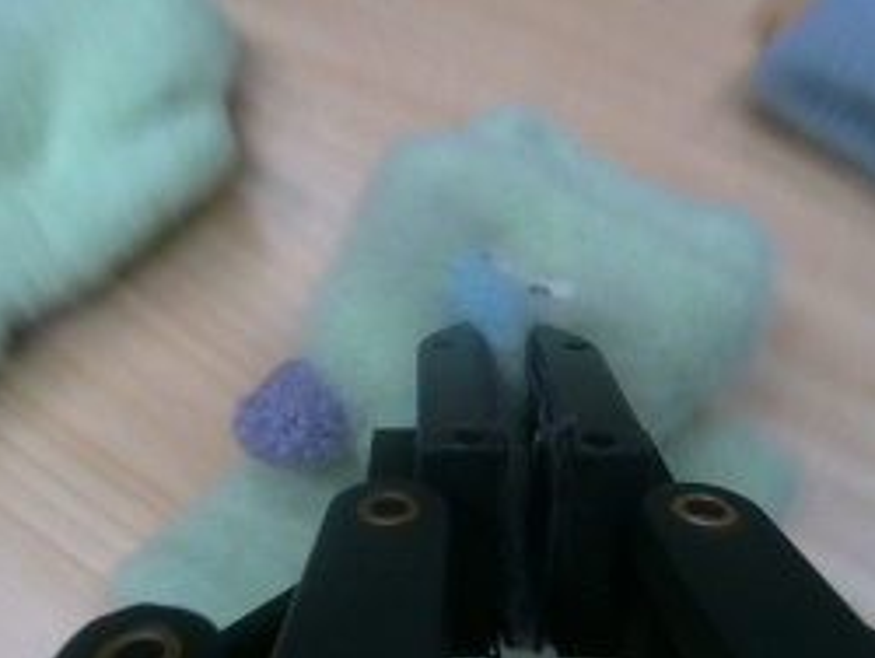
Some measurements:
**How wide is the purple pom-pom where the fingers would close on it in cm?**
1.5 centimetres

